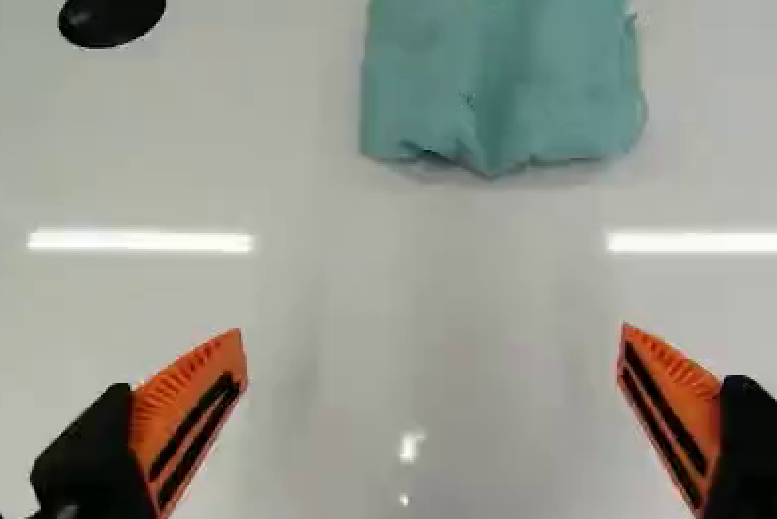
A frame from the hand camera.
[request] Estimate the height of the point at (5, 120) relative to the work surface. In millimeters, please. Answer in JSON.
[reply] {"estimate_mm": 0}
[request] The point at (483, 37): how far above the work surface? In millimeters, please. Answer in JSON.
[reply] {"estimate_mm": 22}
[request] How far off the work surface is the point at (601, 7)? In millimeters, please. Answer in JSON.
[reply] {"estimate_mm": 27}
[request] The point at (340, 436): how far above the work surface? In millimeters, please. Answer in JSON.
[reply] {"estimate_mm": 0}
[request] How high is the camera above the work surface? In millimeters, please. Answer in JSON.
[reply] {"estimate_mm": 284}
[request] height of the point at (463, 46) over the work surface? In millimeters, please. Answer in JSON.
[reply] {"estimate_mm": 24}
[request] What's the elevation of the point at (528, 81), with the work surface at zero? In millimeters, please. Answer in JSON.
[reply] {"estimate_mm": 26}
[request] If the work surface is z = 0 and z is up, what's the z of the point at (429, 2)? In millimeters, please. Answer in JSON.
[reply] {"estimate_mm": 26}
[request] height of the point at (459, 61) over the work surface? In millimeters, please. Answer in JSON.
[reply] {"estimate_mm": 24}
